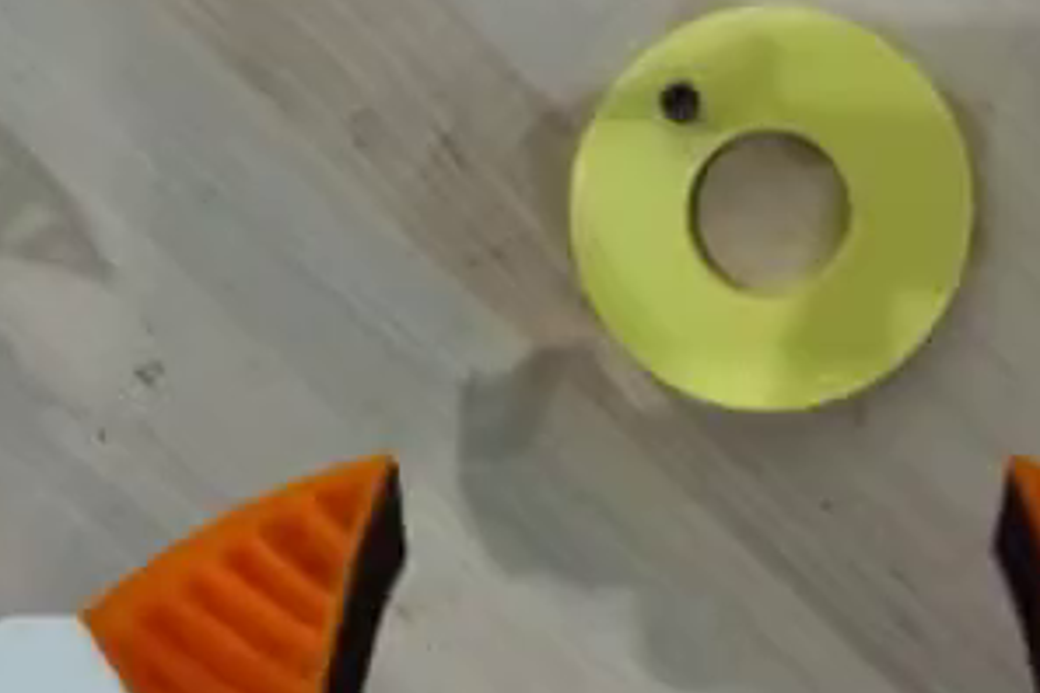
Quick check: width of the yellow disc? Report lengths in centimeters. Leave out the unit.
8.8
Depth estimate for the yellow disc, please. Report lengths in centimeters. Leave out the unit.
29.5
